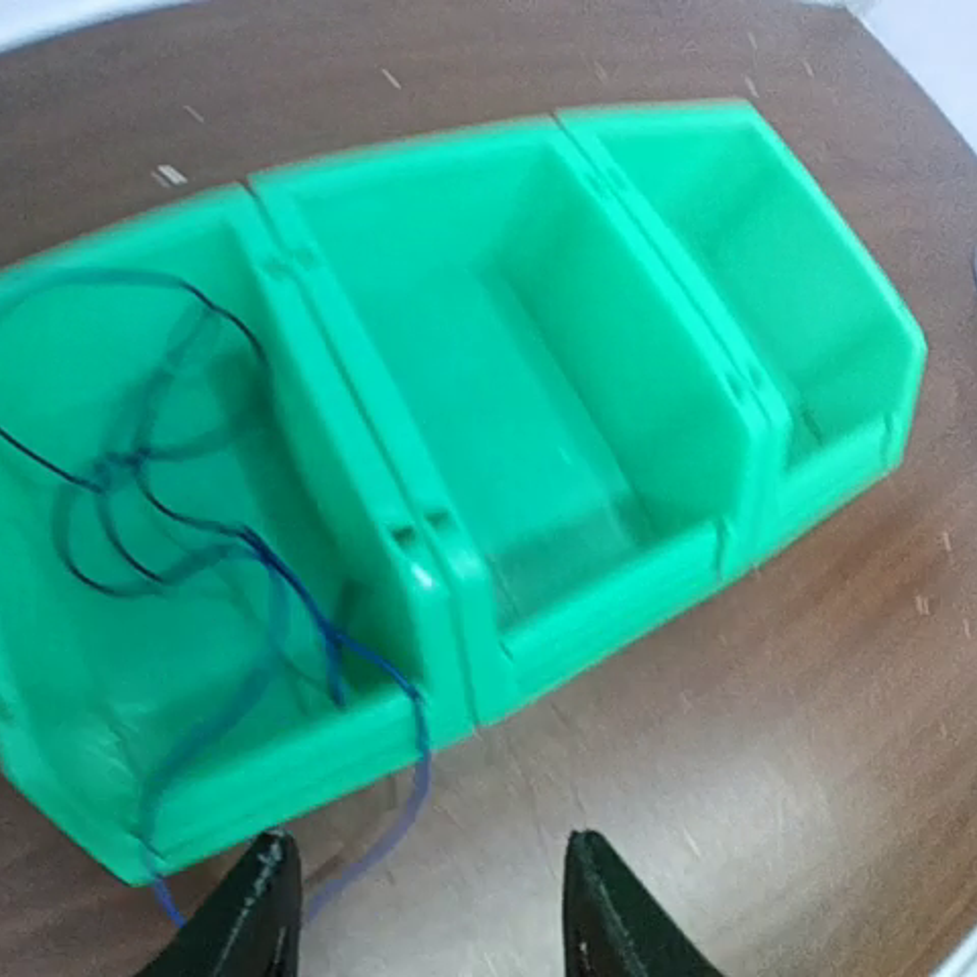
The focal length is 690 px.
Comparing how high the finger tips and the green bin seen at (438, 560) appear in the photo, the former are lower.
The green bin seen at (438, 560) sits 6.8 inches from the camera.
